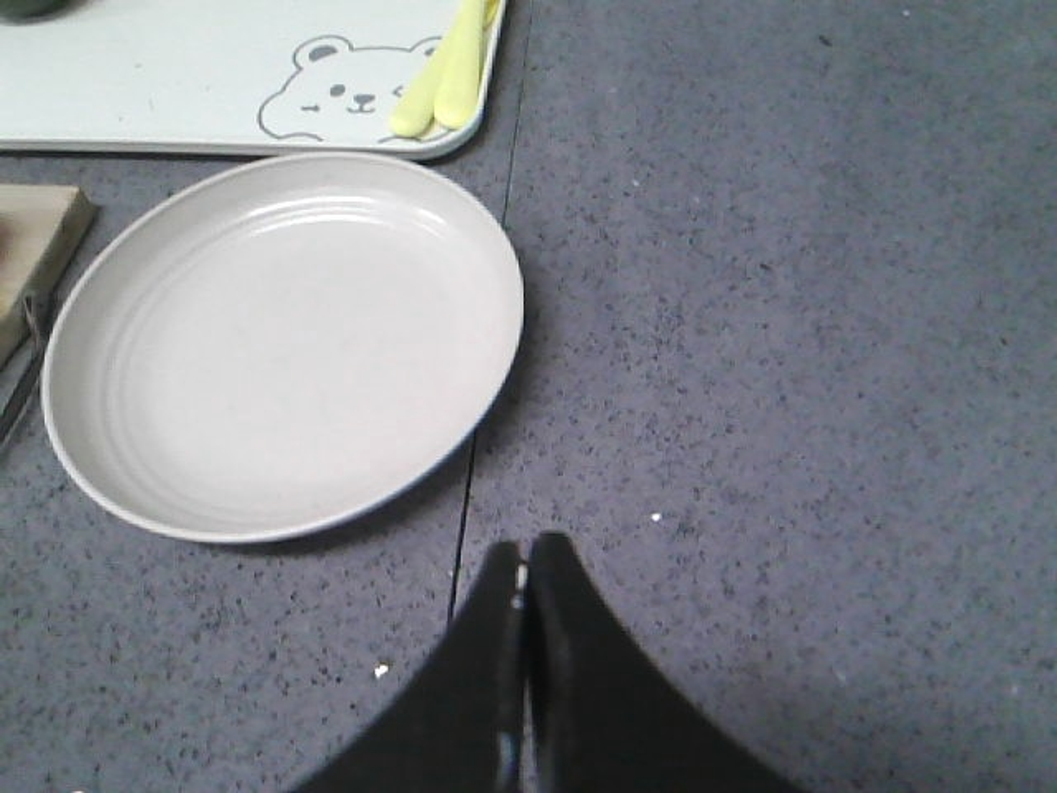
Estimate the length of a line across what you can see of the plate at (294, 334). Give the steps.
Real size ≈ 19.3 cm
Edges: (59, 459), (504, 236)
Size in the image = √((504 - 59)² + (459 - 236)²) = 498 px
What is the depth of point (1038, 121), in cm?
41.1
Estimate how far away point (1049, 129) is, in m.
0.41
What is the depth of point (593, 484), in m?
0.31
